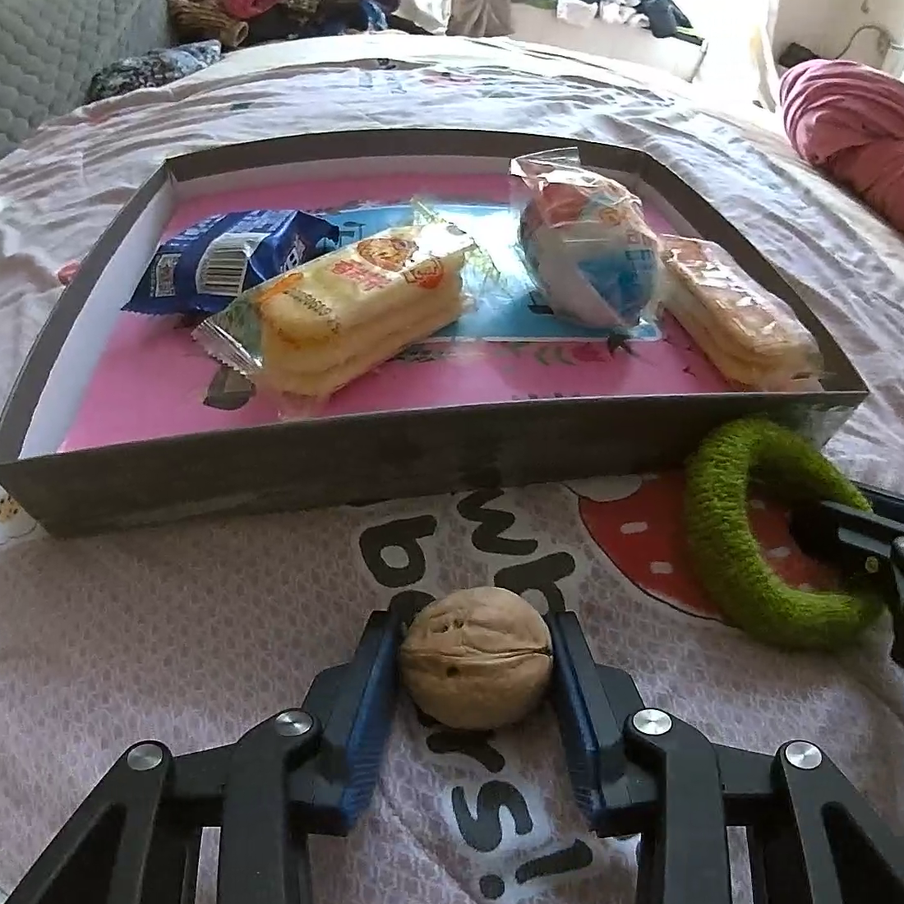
In reality, the walnut at (474,657) is 32 mm wide.
Between the walnut at (474,657) and the blue snack packet at (223,255), the object deeper in the scene is the blue snack packet.
